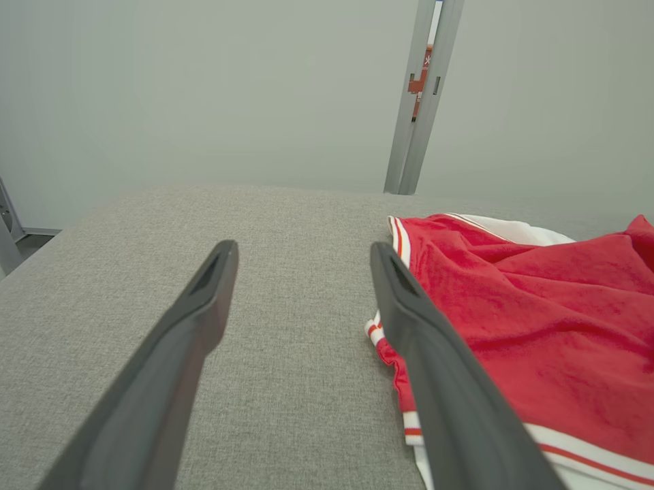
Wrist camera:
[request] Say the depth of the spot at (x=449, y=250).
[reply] 29.8 centimetres
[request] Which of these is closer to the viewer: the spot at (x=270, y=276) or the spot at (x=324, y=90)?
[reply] the spot at (x=270, y=276)
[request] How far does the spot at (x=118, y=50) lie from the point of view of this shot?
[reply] 61.8 centimetres
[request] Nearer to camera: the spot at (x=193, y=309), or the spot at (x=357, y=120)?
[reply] the spot at (x=193, y=309)
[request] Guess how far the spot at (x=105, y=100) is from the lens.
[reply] 66.7 centimetres
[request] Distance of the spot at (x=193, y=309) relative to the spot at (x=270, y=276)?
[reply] 22.3 centimetres
